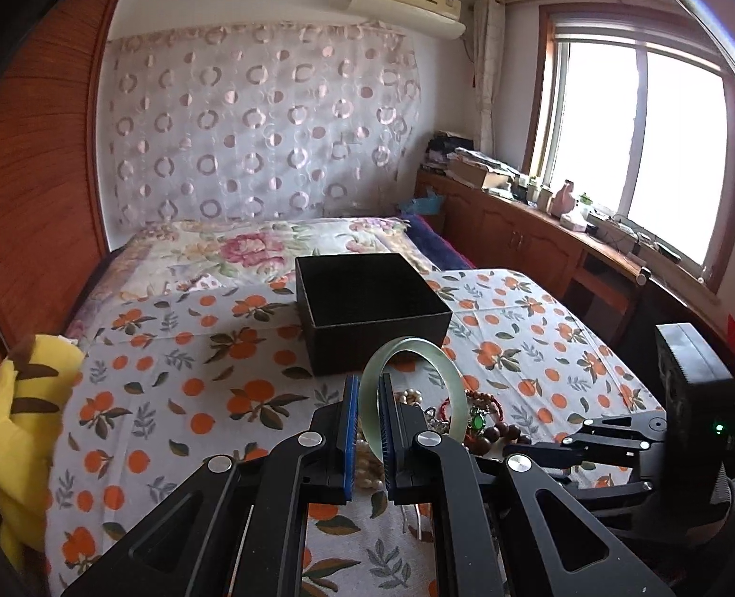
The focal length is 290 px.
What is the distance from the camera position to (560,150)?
1.496 m

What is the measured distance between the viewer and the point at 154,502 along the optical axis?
122mm

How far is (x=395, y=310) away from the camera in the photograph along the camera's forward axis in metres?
0.336

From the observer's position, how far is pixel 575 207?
130.1 cm

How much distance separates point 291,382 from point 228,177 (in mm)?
1967

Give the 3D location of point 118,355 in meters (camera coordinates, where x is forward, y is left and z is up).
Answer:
(0.224, 0.267, -0.058)

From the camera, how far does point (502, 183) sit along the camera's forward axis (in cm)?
165.9

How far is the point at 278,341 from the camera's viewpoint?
28.4 cm

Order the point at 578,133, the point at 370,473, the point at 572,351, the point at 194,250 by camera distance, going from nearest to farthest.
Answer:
the point at 370,473 < the point at 572,351 < the point at 194,250 < the point at 578,133

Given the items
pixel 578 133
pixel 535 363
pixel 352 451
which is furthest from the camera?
pixel 578 133

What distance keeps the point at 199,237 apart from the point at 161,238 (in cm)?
18.6

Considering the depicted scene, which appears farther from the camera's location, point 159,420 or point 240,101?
point 240,101

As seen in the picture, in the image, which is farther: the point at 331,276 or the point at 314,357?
the point at 331,276

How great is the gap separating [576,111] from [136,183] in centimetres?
304.0

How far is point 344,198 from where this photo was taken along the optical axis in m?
2.130

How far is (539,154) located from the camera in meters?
1.620

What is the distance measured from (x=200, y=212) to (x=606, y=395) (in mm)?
2253

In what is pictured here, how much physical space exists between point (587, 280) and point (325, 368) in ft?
4.397

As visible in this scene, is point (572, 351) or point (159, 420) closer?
point (159, 420)

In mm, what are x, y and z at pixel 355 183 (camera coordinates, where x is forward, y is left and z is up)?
(2087, 90, 870)

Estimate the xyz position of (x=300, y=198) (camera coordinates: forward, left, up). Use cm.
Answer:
(202.8, 49.5, 73.9)

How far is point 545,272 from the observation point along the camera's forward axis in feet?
4.265
